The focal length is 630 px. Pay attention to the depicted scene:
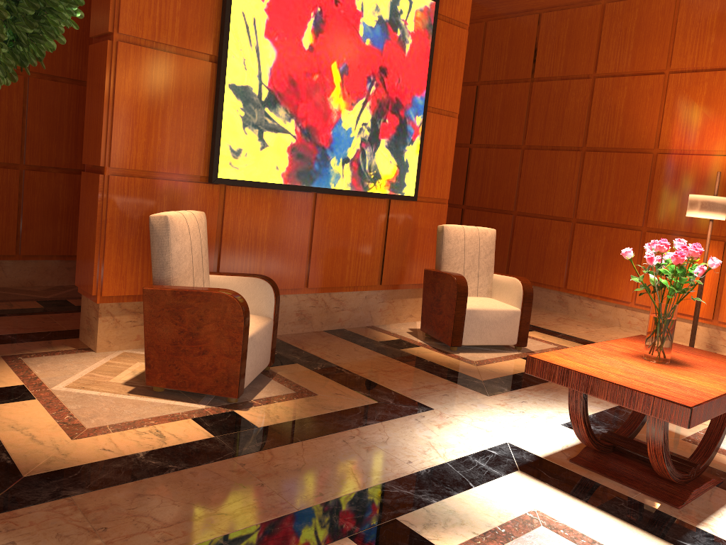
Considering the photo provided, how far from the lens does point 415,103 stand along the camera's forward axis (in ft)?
17.6

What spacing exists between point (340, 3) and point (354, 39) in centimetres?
28

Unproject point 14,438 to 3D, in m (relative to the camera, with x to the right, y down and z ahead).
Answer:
(-1.49, 0.82, 2.68)

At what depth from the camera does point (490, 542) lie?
7.42 ft

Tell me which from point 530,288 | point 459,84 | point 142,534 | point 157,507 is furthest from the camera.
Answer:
point 459,84

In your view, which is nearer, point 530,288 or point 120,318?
point 120,318

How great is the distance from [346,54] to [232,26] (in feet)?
3.23

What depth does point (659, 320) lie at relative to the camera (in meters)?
2.95

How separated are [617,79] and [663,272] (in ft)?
14.8

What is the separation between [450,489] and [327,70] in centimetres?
319

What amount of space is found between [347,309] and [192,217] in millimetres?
1999

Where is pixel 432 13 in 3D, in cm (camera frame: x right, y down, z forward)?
(59, -199, 534)

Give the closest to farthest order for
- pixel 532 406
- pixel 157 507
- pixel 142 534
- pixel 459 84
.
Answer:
pixel 142 534 → pixel 157 507 → pixel 532 406 → pixel 459 84

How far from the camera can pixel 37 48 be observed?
4.17 feet

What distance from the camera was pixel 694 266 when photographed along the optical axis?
2.85 m

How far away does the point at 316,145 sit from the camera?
4742mm

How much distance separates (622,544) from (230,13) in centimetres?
368

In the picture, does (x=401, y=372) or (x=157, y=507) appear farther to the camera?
(x=401, y=372)

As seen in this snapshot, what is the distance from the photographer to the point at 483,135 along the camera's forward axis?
8.04 m

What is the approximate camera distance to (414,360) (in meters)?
4.58

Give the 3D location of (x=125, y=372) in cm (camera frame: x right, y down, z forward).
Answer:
(-138, 73, 365)

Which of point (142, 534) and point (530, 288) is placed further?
point (530, 288)

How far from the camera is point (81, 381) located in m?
3.44
